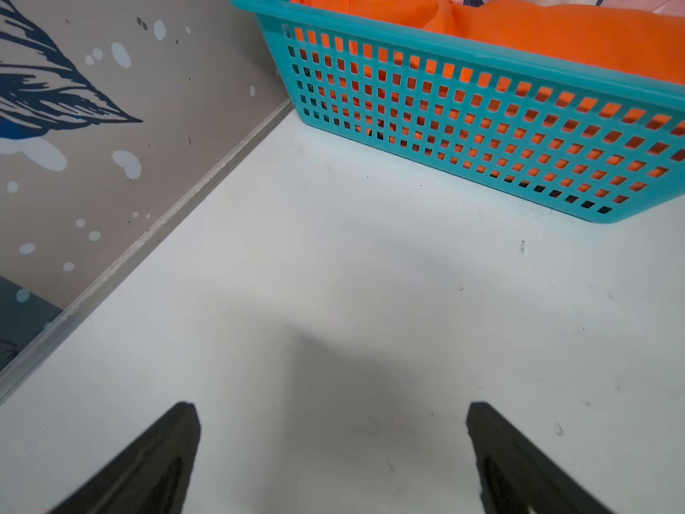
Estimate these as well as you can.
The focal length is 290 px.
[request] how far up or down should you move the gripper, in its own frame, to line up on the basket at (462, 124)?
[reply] Jog 7.2 centimetres up.
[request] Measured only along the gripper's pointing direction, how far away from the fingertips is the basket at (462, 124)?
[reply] About 15.1 centimetres.
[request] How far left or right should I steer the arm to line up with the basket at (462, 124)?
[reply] Probably 8.7 centimetres to the right.
